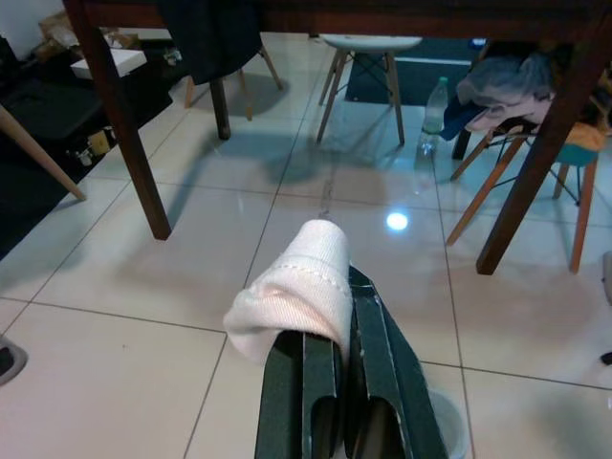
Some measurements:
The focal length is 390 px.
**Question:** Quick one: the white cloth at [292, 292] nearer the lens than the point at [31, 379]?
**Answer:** Yes

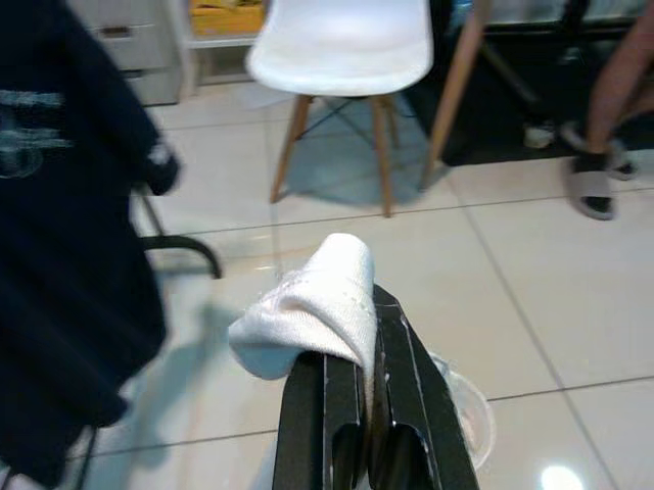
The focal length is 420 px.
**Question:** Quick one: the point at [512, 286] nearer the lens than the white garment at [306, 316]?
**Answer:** No

